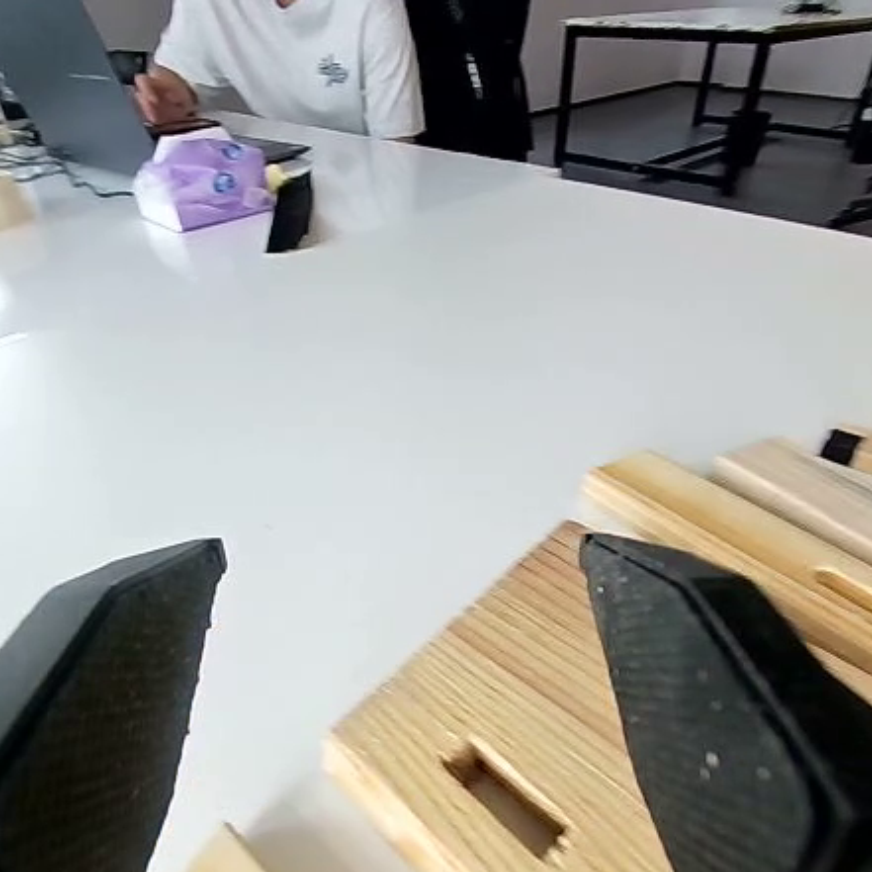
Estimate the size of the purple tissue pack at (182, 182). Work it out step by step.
True size ~ 14.3 cm
Edges: (135, 194), (263, 162)
Apparent size = sqrt((263 - 135)**2 + (194 - 162)**2) = 132 px
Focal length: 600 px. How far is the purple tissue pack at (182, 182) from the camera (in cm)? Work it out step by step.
Distance from the camera = focal length * true size / apparent size = 600 * 14.3 / 132 = 65.0 cm
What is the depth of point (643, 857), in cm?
15.5
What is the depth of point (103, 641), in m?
0.065
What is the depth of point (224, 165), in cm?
61.6
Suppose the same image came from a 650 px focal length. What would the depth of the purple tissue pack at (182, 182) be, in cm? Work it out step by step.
Distance from the camera = focal length * true size / apparent size = 650 * 14.3 / 132 = 70.4 cm
